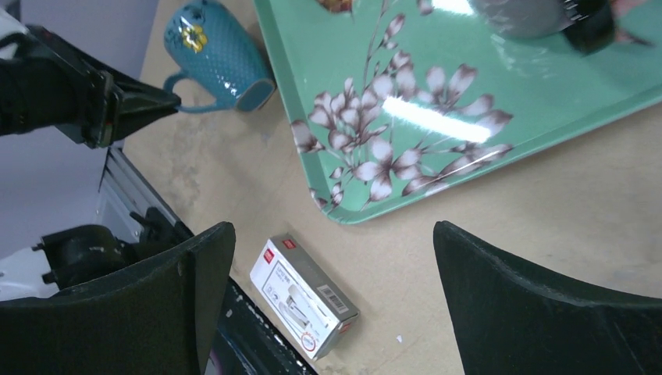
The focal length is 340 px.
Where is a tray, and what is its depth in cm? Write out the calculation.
Location: (424, 99)
Edges: (286, 111), (635, 111)
Apparent span = 635 − 286 = 349 px
Physical span ≈ 27.2 cm
Depth = focal length × physical span ÷ apparent span = 340 × 27.2 ÷ 349 = 26.5 cm
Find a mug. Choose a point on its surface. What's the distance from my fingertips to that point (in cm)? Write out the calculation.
Where the fingertips would meet: pixel (333, 227), depth ≈ 15.0 cm
Mug: pixel (210, 46), depth ≈ 32.5 cm
Ahead = object depth − fingertip depth = 32.5 − 15.0 = 17.5 cm
Right of the fingertips ≈ -12.1 cm
Down from the fingertips ≈ -15.6 cm
Straight-line distance = √(ahead² + right² + down²) = √(17.5² + (-12.1)² + (-15.6)²) = 26.4 cm
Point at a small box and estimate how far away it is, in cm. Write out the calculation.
Location: (313, 308)
Edges: (262, 253), (339, 339)
Apparent span = √((339 − 262)² + (339 − 253)²) = 115 px
Physical span ≈ 11.1 cm
Depth = focal length × physical span ÷ apparent span = 340 × 11.1 ÷ 115 = 32.8 cm
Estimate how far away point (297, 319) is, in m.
0.315
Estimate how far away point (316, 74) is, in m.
0.341
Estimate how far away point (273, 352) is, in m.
0.379
